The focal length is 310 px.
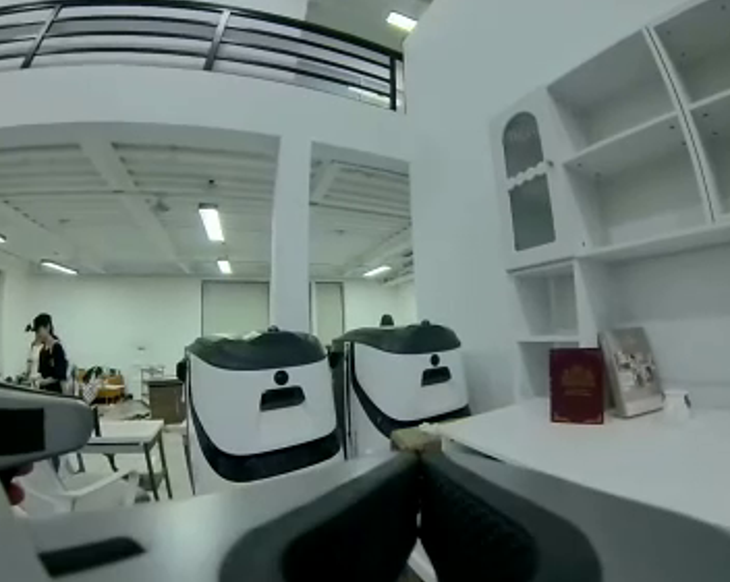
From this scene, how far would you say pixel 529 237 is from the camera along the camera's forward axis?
3.274 ft

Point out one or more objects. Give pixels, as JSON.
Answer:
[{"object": "desk", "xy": [726, 471]}]

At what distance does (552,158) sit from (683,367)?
0.824 metres

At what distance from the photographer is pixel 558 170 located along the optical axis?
2.861ft

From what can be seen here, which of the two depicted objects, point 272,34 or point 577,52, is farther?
point 272,34

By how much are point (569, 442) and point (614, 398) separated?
0.829 ft

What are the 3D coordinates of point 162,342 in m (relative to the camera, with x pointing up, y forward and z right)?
(-0.899, 5.213, -3.611)

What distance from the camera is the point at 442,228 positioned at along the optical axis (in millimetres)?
1989

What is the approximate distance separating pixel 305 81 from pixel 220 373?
250.1 centimetres

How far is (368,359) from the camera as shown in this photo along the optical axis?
1.425m

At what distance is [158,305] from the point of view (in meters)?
5.249

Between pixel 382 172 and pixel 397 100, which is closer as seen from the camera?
pixel 397 100

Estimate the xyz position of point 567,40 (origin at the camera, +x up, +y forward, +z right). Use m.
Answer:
(1.138, 0.984, 0.849)

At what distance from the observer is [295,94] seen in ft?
6.962

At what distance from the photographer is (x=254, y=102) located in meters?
2.008

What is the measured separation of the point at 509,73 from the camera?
135.6 cm

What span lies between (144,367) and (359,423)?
212.81 inches

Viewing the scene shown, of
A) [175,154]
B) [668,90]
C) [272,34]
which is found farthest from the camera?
[175,154]
